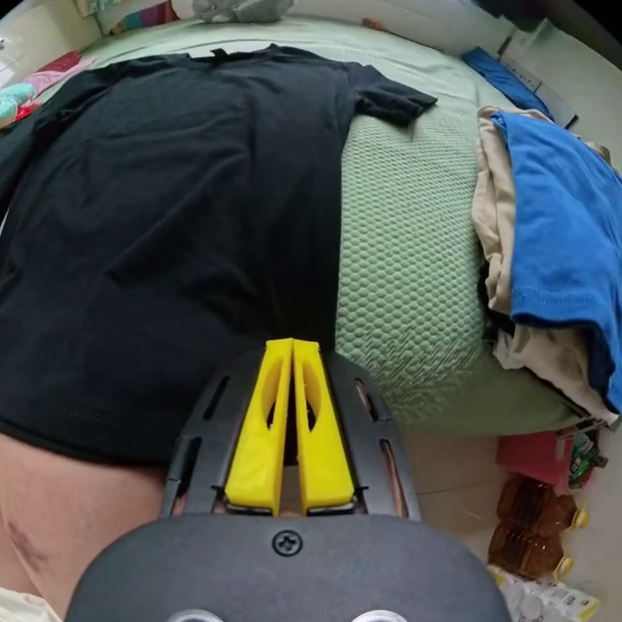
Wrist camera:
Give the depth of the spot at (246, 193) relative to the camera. 17.4 centimetres
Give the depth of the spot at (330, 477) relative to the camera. 5.8 centimetres
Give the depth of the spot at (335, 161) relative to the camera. 18.7 centimetres
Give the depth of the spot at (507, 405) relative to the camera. 18.5 centimetres
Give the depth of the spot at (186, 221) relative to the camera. 16.1 centimetres
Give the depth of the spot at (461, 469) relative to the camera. 55.4 centimetres
